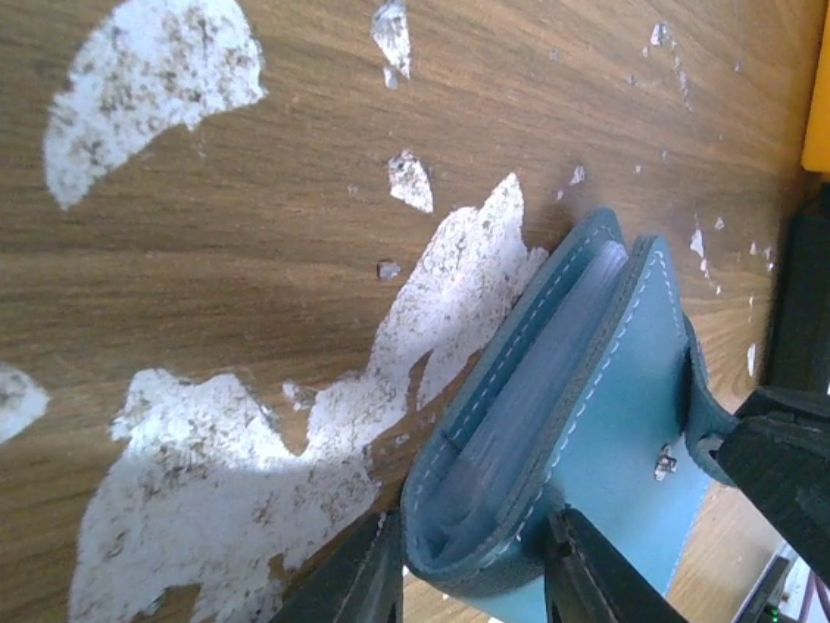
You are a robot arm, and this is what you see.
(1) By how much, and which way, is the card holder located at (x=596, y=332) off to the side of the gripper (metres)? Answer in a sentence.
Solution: Lining my fingers up with the card holder located at (x=596, y=332) takes a sideways move of 0.021 m right.
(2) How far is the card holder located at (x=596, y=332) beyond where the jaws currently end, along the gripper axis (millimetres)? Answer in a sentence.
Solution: Only counting the approach direction, the card holder located at (x=596, y=332) is forward of the fingertip plane by 17 mm.
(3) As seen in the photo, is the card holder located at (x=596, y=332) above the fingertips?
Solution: Yes.
